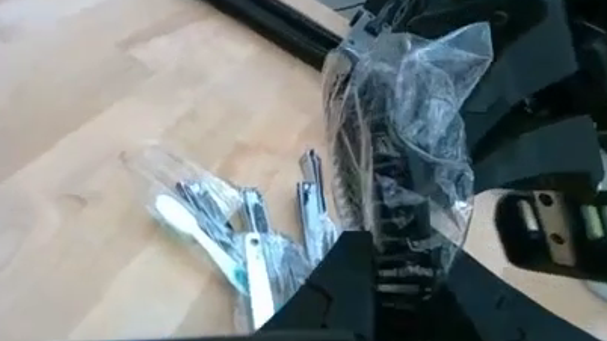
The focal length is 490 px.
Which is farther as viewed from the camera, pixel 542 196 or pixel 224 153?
pixel 224 153

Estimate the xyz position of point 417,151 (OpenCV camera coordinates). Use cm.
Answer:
(2.1, -0.3, 8.9)

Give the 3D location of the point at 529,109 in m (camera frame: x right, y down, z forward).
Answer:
(0.079, -0.021, 0.164)

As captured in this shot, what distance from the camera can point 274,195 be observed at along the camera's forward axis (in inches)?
16.03

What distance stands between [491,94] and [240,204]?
248 mm

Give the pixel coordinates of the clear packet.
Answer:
[394, 153]

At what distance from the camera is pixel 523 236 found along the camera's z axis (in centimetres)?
21.5

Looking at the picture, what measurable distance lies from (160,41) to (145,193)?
196 millimetres

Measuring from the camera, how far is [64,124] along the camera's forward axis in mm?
370

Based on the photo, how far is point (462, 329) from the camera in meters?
0.066

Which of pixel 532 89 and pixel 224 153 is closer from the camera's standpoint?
pixel 532 89

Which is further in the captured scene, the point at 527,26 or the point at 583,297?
the point at 583,297

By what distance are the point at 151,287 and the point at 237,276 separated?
2.08 inches

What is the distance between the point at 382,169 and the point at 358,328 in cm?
3.5

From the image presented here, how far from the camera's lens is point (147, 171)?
37.1cm

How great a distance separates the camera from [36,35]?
1.389ft

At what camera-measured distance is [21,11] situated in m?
0.436

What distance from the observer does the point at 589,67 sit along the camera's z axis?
0.157m
